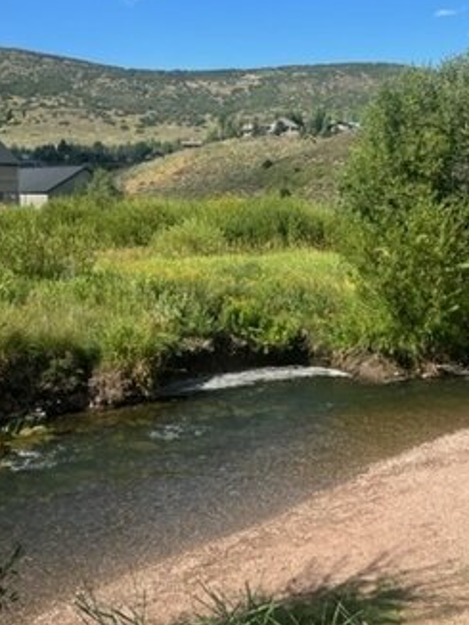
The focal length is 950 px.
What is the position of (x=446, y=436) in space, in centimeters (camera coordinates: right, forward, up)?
(284, 1256, -167)

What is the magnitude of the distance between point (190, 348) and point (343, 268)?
6627 mm

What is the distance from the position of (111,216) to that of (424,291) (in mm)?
14033

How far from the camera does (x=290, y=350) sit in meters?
18.9

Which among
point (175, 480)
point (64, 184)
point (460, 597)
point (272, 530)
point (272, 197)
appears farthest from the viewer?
point (64, 184)

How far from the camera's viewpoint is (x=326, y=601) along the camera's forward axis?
631cm

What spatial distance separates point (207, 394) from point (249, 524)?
6.62m

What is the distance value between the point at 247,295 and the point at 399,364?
348cm

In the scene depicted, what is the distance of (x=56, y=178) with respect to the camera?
61699mm

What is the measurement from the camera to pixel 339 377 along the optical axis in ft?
58.1

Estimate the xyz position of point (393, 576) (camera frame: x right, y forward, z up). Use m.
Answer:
(1.16, 6.87, -1.93)

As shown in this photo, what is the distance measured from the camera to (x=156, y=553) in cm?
865

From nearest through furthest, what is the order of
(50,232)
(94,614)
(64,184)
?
1. (94,614)
2. (50,232)
3. (64,184)

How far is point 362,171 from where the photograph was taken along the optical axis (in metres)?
21.5

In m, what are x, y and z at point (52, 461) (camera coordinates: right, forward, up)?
(-2.24, 11.87, -1.85)

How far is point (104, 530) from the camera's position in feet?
30.8

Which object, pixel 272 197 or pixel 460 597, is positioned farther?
pixel 272 197

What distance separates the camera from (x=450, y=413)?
48.0 feet

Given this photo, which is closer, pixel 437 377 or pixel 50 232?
pixel 437 377

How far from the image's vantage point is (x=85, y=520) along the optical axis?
9693 mm

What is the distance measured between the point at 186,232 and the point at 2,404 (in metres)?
14.9

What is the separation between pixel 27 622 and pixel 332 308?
13.6 m

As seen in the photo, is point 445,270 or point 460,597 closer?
point 460,597
